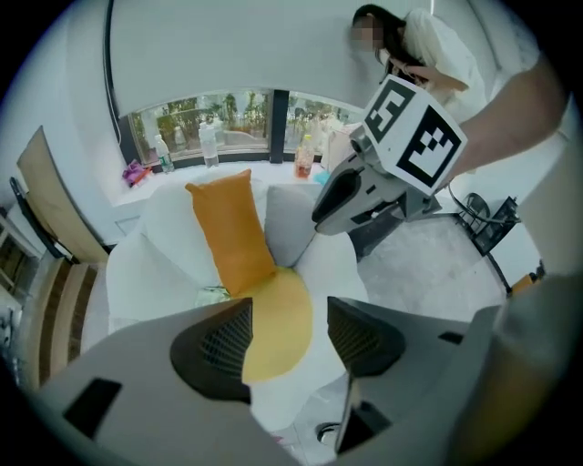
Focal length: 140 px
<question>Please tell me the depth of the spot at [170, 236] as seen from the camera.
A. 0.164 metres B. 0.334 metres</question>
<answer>B</answer>
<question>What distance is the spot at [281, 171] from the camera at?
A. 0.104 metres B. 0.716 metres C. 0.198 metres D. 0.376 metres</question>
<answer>B</answer>
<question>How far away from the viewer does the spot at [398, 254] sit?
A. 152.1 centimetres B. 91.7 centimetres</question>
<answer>B</answer>
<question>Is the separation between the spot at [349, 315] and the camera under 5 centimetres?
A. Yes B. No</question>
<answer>B</answer>
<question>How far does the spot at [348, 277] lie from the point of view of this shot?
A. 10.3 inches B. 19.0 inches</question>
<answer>B</answer>
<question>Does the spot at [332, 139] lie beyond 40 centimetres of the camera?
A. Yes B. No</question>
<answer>A</answer>
